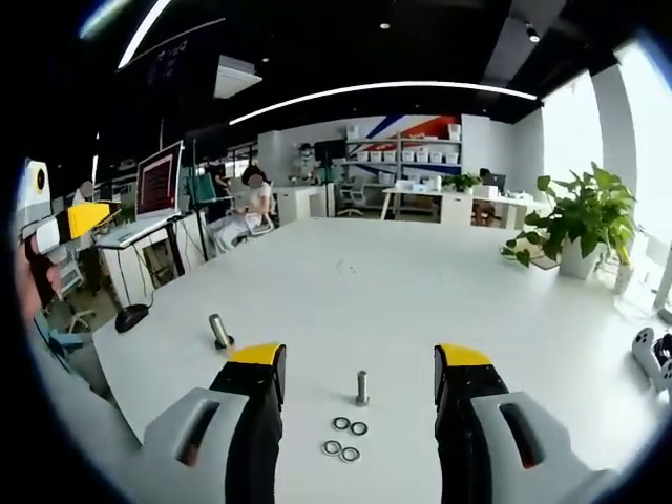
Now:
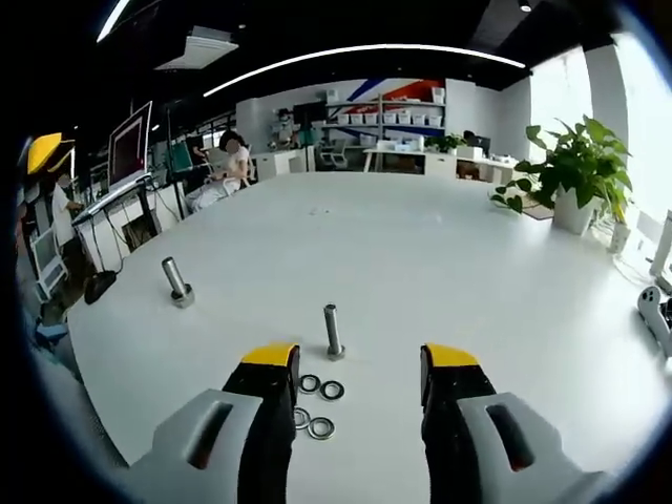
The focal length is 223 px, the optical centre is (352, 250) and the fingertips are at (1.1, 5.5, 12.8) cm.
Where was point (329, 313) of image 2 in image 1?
[361, 376]
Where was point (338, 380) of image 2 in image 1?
[363, 421]
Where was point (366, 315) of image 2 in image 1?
[387, 372]
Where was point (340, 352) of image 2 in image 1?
[366, 401]
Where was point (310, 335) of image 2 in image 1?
[342, 388]
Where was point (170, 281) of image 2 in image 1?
[215, 333]
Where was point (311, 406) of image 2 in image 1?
[342, 439]
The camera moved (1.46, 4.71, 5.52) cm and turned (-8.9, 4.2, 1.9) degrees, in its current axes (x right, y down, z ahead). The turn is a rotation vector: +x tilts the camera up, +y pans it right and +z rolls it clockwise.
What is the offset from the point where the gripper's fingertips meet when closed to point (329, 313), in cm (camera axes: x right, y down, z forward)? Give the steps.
Match in image 1: (361, 376)
Lens distortion: too large to triangulate
Depth ≈ 15.1 cm
Right of the camera = (x − centre x) × depth / focal length = (329 − 352) × 15.1 / 223 = -1.6 cm
Down from the camera = (y − centre y) × depth / focal length = (313 − 250) × 15.1 / 223 = 4.3 cm
Offset = (right, down, depth) − fingertips = (-1.6, 4.3, 15.1) − (1.1, 5.5, 12.8) = (-2.7, -1.2, 2.3) cm
Would the fingertips close on that exact spot? no
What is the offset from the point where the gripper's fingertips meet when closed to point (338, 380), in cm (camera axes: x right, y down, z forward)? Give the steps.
Match in image 1: (363, 421)
Lens distortion: too large to triangulate
Depth ≈ 15.9 cm
Right of the camera ≈ -1.1 cm
Down from the camera ≈ 10.6 cm
Offset = (right, down, depth) − fingertips = (-1.1, 10.6, 15.9) − (1.1, 5.5, 12.8) = (-2.2, 5.1, 3.1) cm
Would the fingertips close on that exact spot? no
